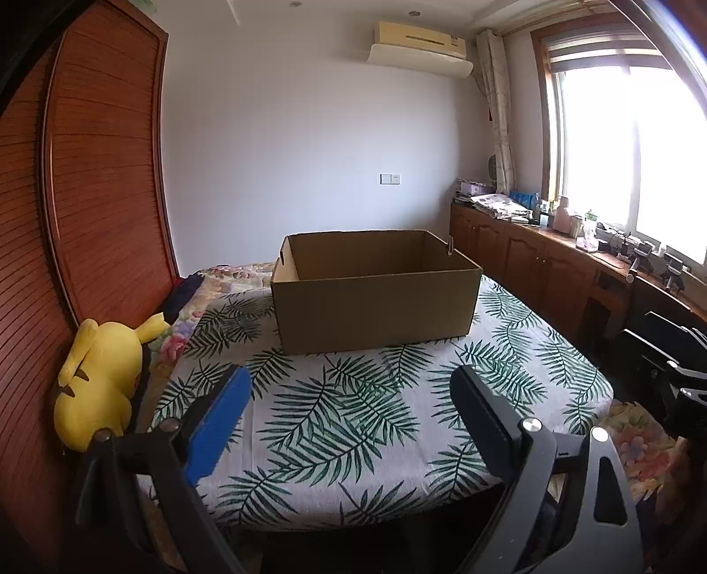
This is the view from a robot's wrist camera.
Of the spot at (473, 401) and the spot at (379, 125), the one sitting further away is the spot at (379, 125).
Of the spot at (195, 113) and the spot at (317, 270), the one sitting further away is the spot at (195, 113).
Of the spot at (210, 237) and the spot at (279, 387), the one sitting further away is the spot at (210, 237).
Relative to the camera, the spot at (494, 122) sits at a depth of 1.68 meters.
